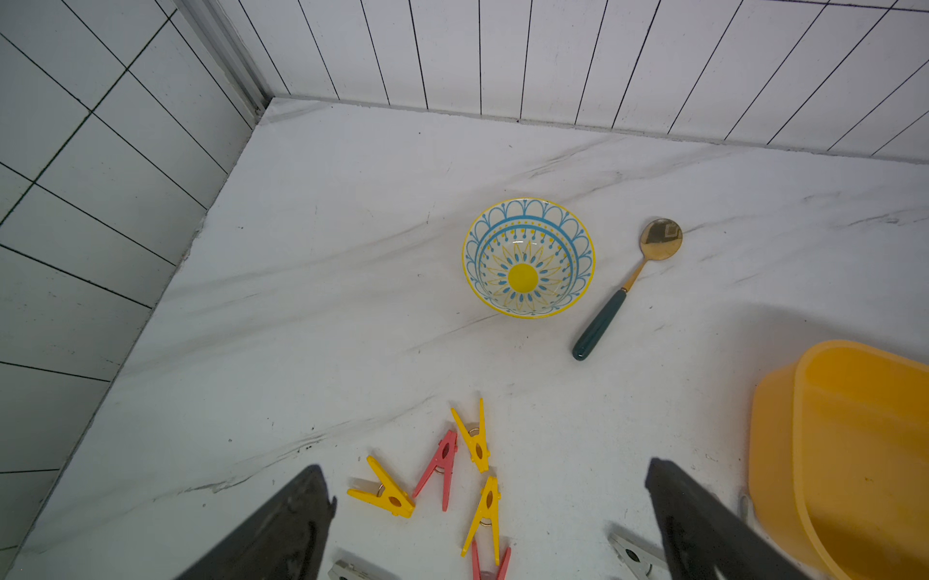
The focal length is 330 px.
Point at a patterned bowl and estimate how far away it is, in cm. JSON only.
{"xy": [527, 254], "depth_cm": 34.6}
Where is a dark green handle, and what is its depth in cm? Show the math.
Position in the image: (601, 321)
Edge pixels: (576, 358), (623, 289)
Apparent span = √((623 − 576)² + (358 − 289)²) = 83 px
Real span ≈ 8.4 cm
Depth = focal length × real span / apparent span = 330 × 8.4 / 83 = 33.4 cm
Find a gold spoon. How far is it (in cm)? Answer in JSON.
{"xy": [663, 236], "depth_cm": 34.6}
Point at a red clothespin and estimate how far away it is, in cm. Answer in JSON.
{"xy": [443, 460], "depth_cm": 27.0}
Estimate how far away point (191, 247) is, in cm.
36.1
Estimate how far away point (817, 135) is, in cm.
41.4
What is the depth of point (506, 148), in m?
0.414
